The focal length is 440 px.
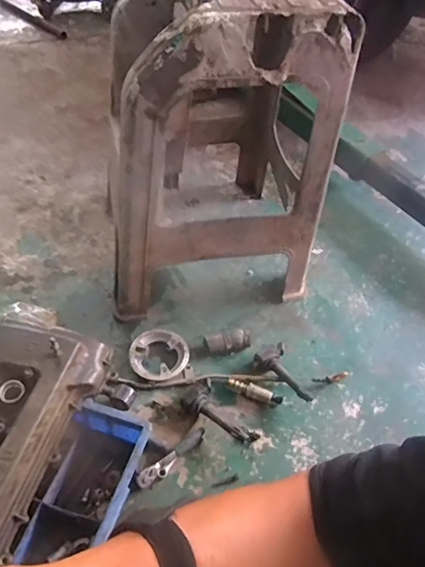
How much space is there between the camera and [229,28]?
2.020ft

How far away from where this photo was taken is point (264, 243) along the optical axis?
0.91m

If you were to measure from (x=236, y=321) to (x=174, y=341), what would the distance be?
158 mm

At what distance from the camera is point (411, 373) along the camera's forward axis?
952 mm

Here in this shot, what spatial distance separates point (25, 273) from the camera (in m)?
1.02

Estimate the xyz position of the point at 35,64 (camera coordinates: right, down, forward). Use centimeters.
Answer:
(-58.1, -71.9, 145.2)

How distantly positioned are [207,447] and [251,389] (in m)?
0.14

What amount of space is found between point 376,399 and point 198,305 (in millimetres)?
432

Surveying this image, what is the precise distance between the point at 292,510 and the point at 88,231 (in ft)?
3.18

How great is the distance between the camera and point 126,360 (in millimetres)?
910

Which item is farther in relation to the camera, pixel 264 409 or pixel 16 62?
pixel 16 62

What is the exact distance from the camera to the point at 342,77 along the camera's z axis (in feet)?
2.26

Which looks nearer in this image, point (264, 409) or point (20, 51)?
point (264, 409)

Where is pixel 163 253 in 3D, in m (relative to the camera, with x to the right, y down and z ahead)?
(-0.094, -0.057, 0.853)

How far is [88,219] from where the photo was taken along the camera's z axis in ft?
3.79

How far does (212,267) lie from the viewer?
3.599ft

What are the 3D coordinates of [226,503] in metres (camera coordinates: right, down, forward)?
(0.008, 0.135, 0.271)

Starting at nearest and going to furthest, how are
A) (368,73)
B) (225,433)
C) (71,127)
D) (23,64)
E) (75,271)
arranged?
(225,433), (75,271), (71,127), (23,64), (368,73)

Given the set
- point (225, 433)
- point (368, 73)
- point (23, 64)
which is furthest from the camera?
point (368, 73)

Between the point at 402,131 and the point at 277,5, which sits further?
the point at 402,131

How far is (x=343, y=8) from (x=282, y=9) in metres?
0.09

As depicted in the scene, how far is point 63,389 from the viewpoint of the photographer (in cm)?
68.8

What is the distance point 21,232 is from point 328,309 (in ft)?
2.55
